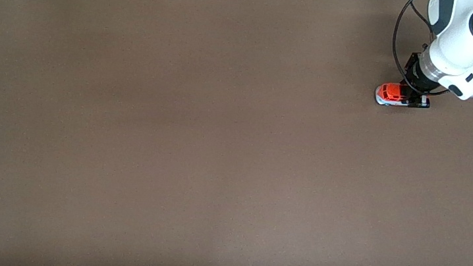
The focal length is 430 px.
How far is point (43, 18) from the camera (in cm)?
119.4
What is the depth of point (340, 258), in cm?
99.4
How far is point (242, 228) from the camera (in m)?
1.018
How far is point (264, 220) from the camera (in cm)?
102.1
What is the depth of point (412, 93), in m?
1.015
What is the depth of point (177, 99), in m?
1.120
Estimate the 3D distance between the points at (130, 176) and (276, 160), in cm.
36.2
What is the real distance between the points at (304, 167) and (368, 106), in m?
0.241
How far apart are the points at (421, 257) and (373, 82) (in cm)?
44.1
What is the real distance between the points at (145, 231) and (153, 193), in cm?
9.1
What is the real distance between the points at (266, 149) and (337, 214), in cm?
22.7
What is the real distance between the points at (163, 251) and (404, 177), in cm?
61.3
